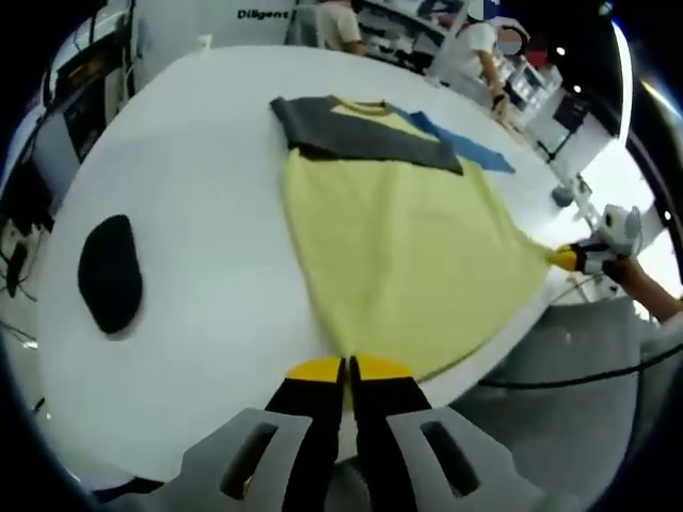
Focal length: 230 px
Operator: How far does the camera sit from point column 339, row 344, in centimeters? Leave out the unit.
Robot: 15.6
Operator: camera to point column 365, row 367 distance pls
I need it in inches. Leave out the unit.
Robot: 3.7
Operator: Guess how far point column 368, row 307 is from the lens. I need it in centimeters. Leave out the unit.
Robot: 17.6
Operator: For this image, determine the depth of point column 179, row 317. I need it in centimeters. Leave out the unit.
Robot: 12.9
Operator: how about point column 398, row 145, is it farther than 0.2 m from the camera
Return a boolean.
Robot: True
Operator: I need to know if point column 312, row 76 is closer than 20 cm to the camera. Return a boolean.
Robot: False
